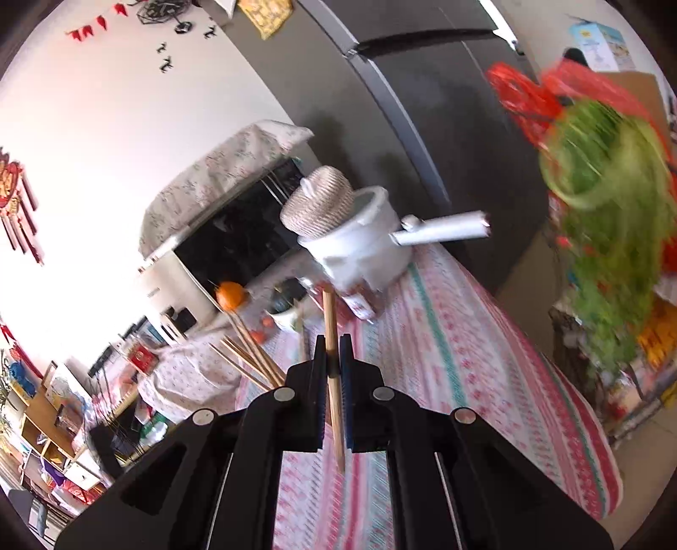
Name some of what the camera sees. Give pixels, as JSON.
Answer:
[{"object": "wooden chopstick", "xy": [332, 364]}]

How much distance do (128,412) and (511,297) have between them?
1.537 meters

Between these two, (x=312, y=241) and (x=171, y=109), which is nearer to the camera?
(x=312, y=241)

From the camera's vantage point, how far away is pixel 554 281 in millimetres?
627

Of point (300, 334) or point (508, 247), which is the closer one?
point (300, 334)

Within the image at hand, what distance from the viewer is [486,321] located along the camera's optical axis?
367 millimetres

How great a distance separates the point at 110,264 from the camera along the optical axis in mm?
831

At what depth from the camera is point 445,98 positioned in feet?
1.624

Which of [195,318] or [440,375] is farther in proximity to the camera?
[195,318]

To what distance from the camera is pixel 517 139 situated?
2.077ft

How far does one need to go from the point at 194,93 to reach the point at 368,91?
79.2 cm

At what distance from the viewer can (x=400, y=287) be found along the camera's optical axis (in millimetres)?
571

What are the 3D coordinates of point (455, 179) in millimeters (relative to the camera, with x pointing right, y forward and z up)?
(302, 562, 248)

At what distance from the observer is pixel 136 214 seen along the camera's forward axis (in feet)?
2.747

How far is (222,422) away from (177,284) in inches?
32.97

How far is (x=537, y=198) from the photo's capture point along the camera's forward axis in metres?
0.746

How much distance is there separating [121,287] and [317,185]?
0.992 meters

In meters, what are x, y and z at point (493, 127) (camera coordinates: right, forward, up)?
(0.484, 0.578, 0.458)
